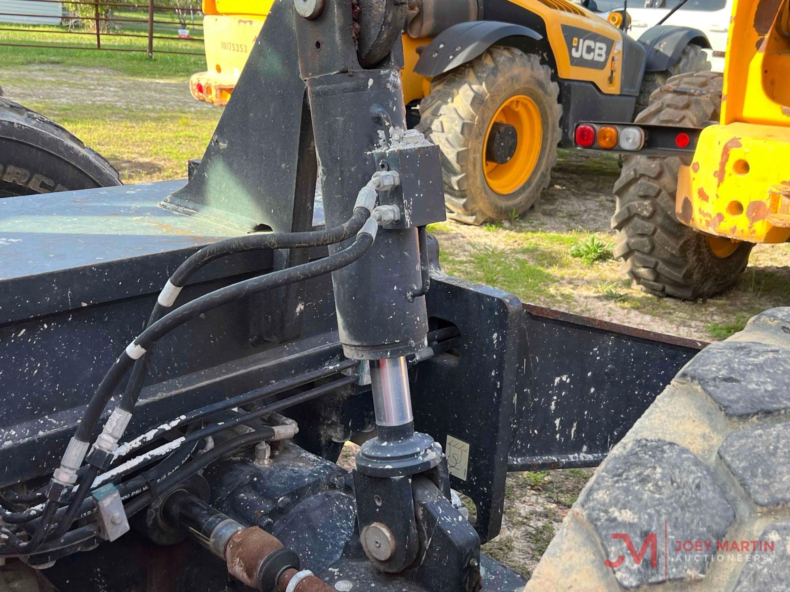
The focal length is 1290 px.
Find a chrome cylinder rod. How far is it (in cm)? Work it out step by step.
Position in the image: (391, 393)
Endpoints: (386, 359), (396, 426)
Apparent size = sqrt((396 - 386)**2 + (426 - 359)**2) = 68 px
True size ~ 9.1 cm
Distance = focal length * true size / apparent size = 1290 * 9.1 / 68 = 172.6 cm
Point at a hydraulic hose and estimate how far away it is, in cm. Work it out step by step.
Position in the image: (168, 326)
Endpoints: (35, 532), (369, 218)
Apparent size = sqrt((369 - 35)**2 + (532 - 218)**2) = 458 px
True size ~ 55.6 cm
Distance = focal length * true size / apparent size = 1290 * 55.6 / 458 = 156.6 cm
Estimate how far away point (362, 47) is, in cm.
162.7
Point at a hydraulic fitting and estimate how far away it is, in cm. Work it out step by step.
Position in the image: (69, 463)
Endpoints: (50, 499), (81, 440)
Apparent size = sqrt((81 - 50)**2 + (499 - 440)**2) = 67 px
True size ~ 8.3 cm
Distance = focal length * true size / apparent size = 1290 * 8.3 / 67 = 159.8 cm
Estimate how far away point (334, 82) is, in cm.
163.8
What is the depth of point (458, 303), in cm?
207.4
